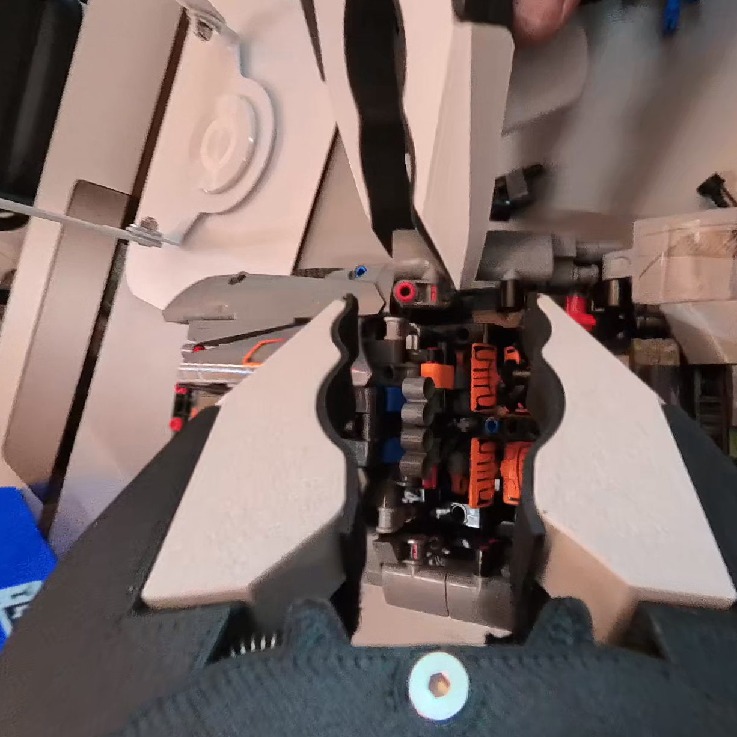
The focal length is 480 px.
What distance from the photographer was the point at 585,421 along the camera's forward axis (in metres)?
0.083

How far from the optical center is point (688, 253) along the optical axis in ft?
0.367

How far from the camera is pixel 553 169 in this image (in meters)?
0.189

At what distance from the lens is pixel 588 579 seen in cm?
6.2

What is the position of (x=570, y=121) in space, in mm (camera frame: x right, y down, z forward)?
(85, -103, 186)

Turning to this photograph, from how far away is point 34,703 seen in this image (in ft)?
0.194

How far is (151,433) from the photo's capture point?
35.4cm

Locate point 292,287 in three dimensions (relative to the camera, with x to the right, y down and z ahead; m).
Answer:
(-0.027, -0.032, 0.196)

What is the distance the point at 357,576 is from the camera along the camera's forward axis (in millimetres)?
81

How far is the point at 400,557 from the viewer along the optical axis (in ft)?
0.522

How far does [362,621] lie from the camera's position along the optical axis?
0.773 feet

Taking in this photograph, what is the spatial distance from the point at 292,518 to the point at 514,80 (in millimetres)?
117

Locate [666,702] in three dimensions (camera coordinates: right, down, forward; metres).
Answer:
(0.030, 0.033, 0.045)
